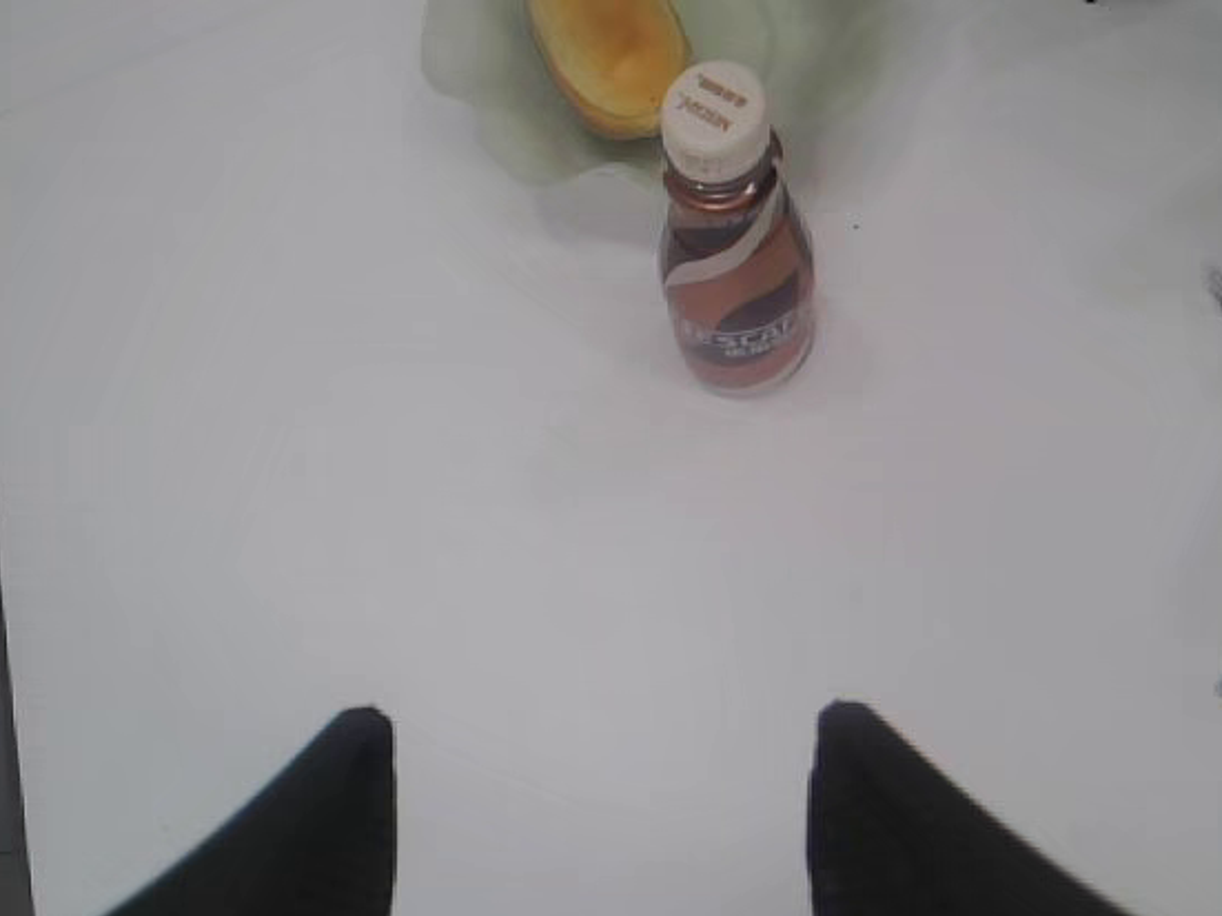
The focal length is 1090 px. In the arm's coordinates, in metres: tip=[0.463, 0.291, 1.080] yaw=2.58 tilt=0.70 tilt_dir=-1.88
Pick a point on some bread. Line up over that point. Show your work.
Bread: at (615, 54)
Spot straight below the gripper: (757, 824)
Offset right in the picture ≈ -0.044 m
Offset up in the picture ≈ 0.308 m
Picture right, in the arm's axes = (cos(yaw), sin(yaw)) = (cos(2.58), sin(2.58)) = (-0.846, 0.533)
Picture up, in the arm's axes = (-sin(yaw), cos(yaw)) = (-0.533, -0.846)
Move = offset right × picture right + offset up × picture up = -0.044 × (-0.846, 0.533) + 0.308 × (-0.533, -0.846) = (-0.127, -0.284) m
Target = tip + move = (0.463, 0.291) + (-0.127, -0.284) = (0.336, 0.007) m
Length of the move = √((-0.127)² + (-0.284)²) = 0.311 m
Lined up before the move (within 0.02 m)? 0.311 ≥ 0.02, so no
